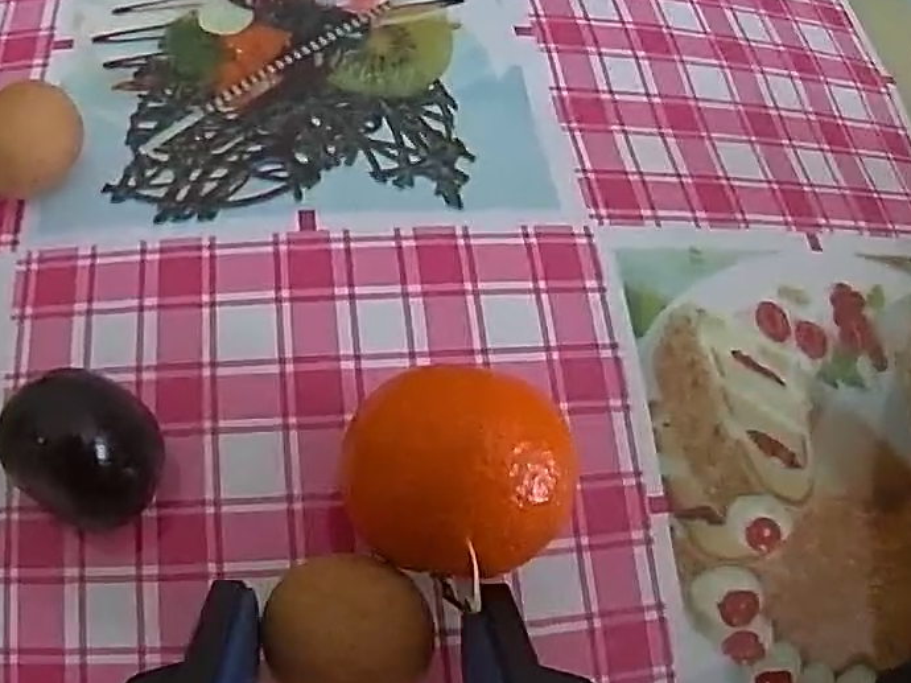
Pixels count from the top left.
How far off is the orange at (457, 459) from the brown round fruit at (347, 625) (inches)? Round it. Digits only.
1
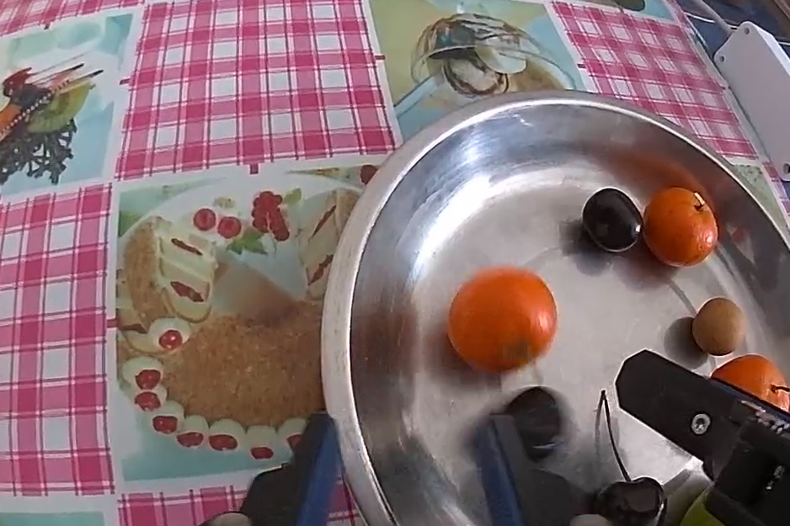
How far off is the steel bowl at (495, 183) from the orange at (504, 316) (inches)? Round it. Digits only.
3
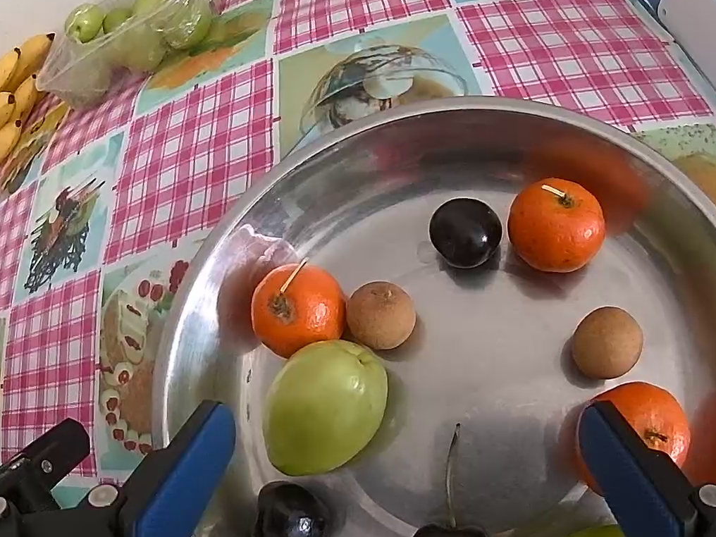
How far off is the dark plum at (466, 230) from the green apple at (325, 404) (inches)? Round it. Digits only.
3
